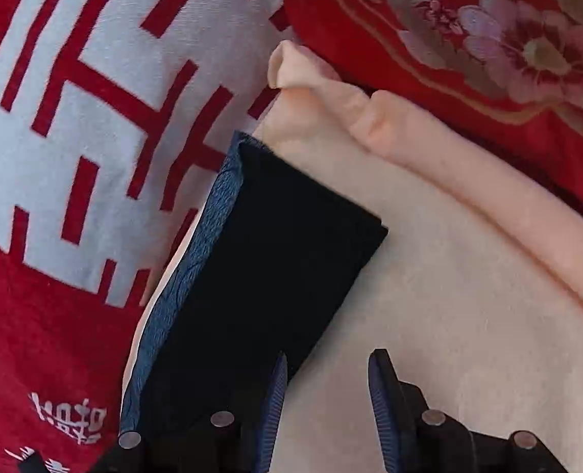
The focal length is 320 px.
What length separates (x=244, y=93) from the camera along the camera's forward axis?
22.1 cm

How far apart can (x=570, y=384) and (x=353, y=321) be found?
4.23 inches

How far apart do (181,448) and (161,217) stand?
208 mm

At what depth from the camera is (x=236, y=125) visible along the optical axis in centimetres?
23.3

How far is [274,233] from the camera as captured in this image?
0.148m

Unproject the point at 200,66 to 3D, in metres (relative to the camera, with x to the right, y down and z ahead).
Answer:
(-0.066, -0.120, 0.192)

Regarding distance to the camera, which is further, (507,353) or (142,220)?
(142,220)

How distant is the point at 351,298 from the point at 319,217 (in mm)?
43

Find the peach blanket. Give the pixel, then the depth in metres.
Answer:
[461, 341], 0.113 metres

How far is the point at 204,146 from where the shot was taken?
230 mm

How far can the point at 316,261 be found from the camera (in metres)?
0.147

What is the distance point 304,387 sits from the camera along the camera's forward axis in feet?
0.483

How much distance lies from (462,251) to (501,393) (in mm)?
65

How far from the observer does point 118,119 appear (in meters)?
0.189

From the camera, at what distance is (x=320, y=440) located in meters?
0.128

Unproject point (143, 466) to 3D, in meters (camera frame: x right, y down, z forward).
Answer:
(-0.039, 0.054, 0.056)

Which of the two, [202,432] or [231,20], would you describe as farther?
[231,20]

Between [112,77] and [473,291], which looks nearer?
[473,291]
